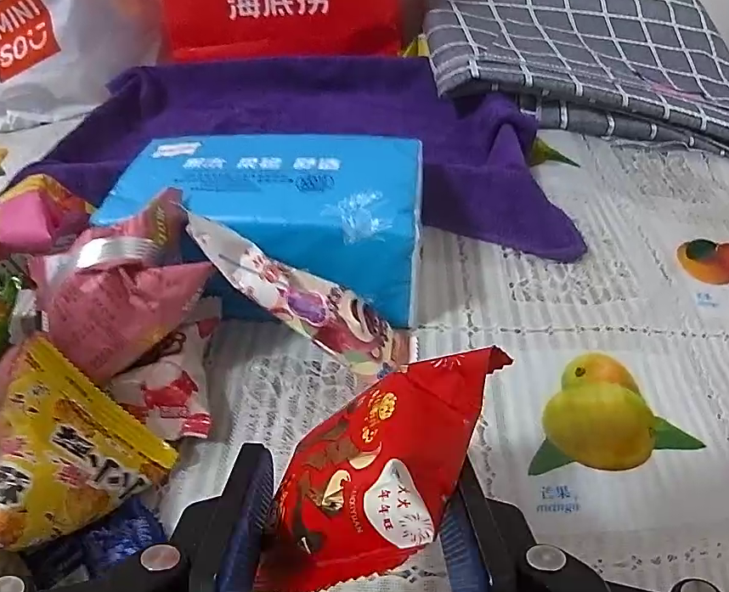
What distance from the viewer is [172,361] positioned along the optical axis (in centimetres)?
20.2

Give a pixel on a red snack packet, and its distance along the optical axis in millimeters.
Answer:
(377,478), 87 millimeters

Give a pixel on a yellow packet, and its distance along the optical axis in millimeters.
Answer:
(63, 461), 145 millimeters

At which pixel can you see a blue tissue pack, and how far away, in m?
(275, 206), 0.219 m

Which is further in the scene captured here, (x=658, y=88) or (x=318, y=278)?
(x=658, y=88)

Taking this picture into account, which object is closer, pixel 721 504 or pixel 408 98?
pixel 721 504

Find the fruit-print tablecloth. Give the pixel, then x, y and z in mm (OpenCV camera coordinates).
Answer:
(683, 512), at (128, 84, 167)

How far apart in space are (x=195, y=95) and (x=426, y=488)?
0.458 m

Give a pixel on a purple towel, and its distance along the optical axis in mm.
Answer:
[275,104], 439 mm

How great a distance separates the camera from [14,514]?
12.1 centimetres

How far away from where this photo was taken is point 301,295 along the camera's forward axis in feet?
0.663

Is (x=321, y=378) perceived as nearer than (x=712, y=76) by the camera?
Yes

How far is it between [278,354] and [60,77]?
0.415 meters

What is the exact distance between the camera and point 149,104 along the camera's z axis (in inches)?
16.97

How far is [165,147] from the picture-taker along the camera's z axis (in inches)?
10.51

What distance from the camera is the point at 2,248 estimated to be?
0.709ft

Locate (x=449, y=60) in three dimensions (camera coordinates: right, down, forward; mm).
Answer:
(69, -189, 386)

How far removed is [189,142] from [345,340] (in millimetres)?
149

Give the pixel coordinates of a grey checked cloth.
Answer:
(581, 53)

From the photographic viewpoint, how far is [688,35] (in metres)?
0.442

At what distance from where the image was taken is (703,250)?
293 mm

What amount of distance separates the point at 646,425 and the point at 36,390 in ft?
0.804

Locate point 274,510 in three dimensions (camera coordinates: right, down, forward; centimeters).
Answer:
(-1.8, 4.3, 9.8)
